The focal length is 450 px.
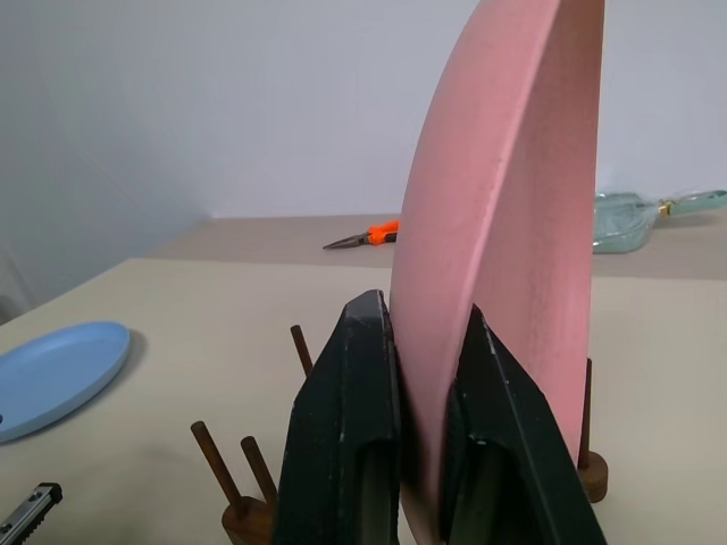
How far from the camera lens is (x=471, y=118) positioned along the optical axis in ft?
0.214

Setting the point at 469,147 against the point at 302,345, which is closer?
the point at 469,147

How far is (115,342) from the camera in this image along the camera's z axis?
0.542m

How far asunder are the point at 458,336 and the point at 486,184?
0.84 inches

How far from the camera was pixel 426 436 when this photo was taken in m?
0.063

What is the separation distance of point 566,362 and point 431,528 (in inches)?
6.26

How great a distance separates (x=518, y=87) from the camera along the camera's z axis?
63 mm

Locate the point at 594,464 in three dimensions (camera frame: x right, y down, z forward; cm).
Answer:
(13.7, 11.1, 25.6)

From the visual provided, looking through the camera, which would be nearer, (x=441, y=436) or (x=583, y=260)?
(x=441, y=436)

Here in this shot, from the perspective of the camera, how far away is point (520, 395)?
6.1cm

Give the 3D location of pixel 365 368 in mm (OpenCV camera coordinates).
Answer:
(1, 13, 63)

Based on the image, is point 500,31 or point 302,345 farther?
point 302,345

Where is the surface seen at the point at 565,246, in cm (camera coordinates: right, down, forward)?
(9.0, -1.1, 19.4)

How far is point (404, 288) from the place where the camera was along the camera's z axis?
69mm

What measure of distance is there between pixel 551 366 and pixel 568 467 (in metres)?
0.152

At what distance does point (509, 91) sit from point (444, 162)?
1.3cm

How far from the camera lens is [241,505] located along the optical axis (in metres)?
0.263

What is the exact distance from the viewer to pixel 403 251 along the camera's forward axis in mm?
72

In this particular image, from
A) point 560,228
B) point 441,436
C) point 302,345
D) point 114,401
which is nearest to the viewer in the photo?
point 441,436

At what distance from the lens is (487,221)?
2.43 inches

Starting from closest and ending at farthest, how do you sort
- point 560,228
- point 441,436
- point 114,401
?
point 441,436, point 560,228, point 114,401
